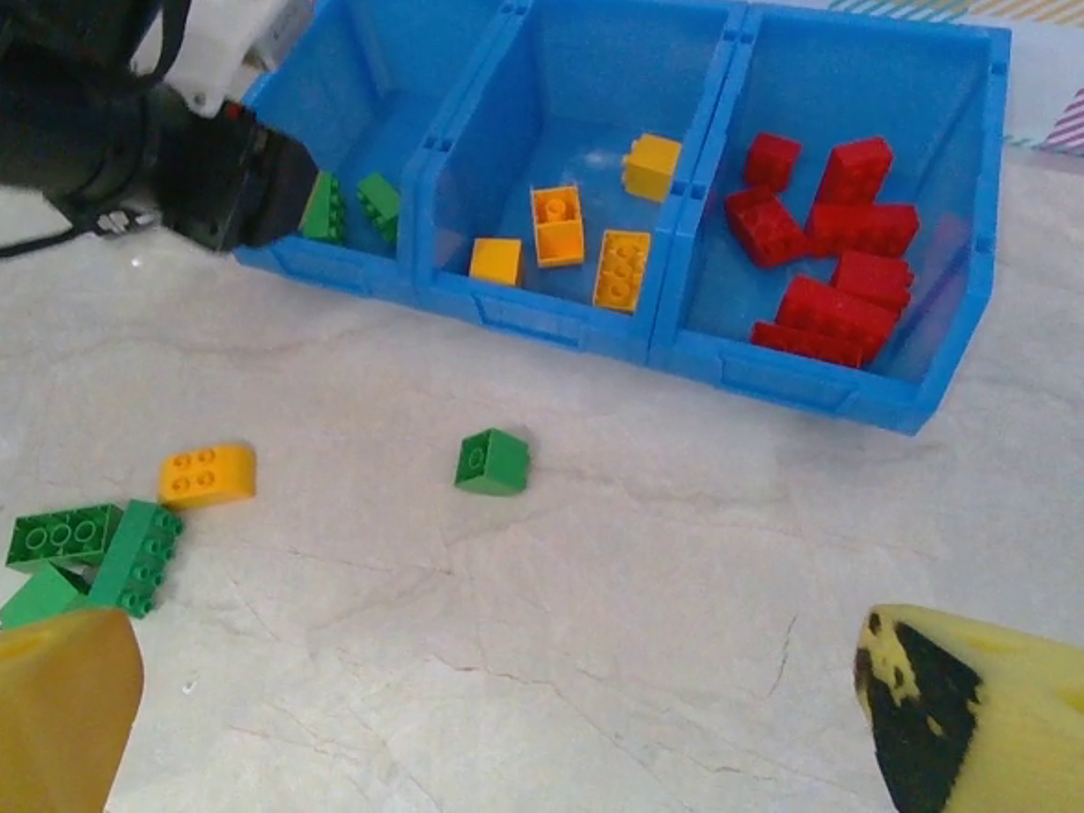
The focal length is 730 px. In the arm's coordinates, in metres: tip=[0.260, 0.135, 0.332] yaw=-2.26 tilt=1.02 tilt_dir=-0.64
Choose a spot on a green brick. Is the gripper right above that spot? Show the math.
Green brick: at (495, 461)
Going straight down, the gripper lands at: (556, 779)
Offset right in the picture ~ -0.024 m
Offset up in the picture ~ 0.163 m
Picture right, in the arm's axes = (cos(yaw), sin(yaw)) = (cos(-2.26), sin(-2.26)) = (-0.636, -0.772)
Picture up, in the arm's axes = (-sin(yaw), cos(yaw)) = (0.772, -0.636)
Move = offset right * picture right + offset up * picture up = -0.024 * (-0.636, -0.772) + 0.163 * (0.772, -0.636) = (0.141, -0.085) m
Goal = tip + move = (0.260, 0.135) + (0.141, -0.085) = (0.401, 0.050) m
Length of the move = sqrt(0.141**2 + (-0.085)**2) = 0.165 m
Lined up (within 0.02 m)? 0.165 >= 0.02, so no
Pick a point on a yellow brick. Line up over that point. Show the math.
Yellow brick: at (211, 475)
Going straight down, the gripper lands at: (556, 779)
Offset right in the picture ~ -0.205 m
Offset up in the picture ~ 0.170 m
Picture right, in the arm's axes = (cos(yaw), sin(yaw)) = (cos(-2.26), sin(-2.26)) = (-0.636, -0.772)
Picture up, in the arm's axes = (-sin(yaw), cos(yaw)) = (0.772, -0.636)
Move = offset right * picture right + offset up * picture up = -0.205 * (-0.636, -0.772) + 0.170 * (0.772, -0.636) = (0.262, 0.050) m
Goal = tip + move = (0.260, 0.135) + (0.262, 0.050) = (0.522, 0.185) m
Length of the move = sqrt(0.262**2 + 0.050**2) = 0.267 m
Lined up already (within 0.02 m)? 0.267 >= 0.02, so no
